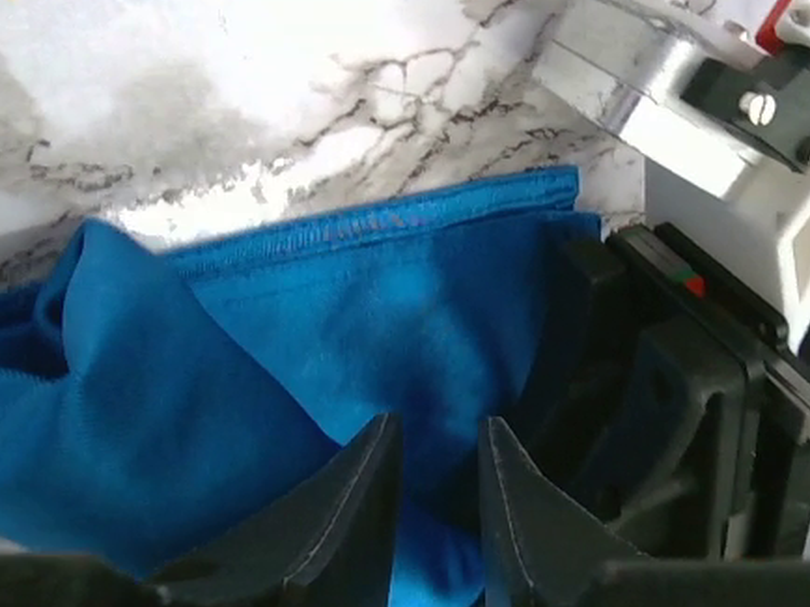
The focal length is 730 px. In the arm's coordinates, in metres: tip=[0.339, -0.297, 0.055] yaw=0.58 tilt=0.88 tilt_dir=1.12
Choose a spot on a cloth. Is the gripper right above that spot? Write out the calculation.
Cloth: at (116, 409)
Going straight down, the gripper lands at: (338, 377)
Gap right in the picture ≈ -0.053 m
Gap up in the picture ≈ 0.021 m (as if seen from straight overhead; perspective puts the point's pixel below the landing spot)
Picture right, in the arm's axes = (cos(yaw), sin(yaw)) = (cos(0.58), sin(0.58)) = (0.836, 0.548)
Picture up, in the arm's axes = (-sin(yaw), cos(yaw)) = (-0.548, 0.836)
Move = gap right × picture right + gap up × picture up = -0.053 × (0.836, 0.548) + 0.021 × (-0.548, 0.836) = (-0.056, -0.011) m
New position = tip + move = (0.339, -0.297) + (-0.056, -0.011) = (0.283, -0.308) m
Length of the move = √((-0.056)² + (-0.011)²) = 0.057 m
Lined up (within 0.02 m)? 0.057 ≥ 0.02, so no
